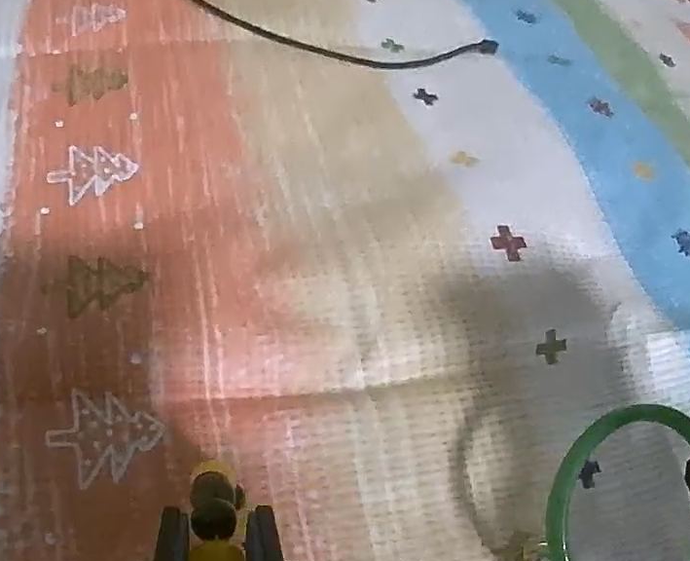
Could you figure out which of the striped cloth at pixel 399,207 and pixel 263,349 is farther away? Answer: striped cloth at pixel 399,207
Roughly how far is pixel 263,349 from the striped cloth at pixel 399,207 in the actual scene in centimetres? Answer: 10.3
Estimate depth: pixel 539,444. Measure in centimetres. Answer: 23.2
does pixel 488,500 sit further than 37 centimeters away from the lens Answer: No.
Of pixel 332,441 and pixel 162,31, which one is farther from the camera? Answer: pixel 162,31
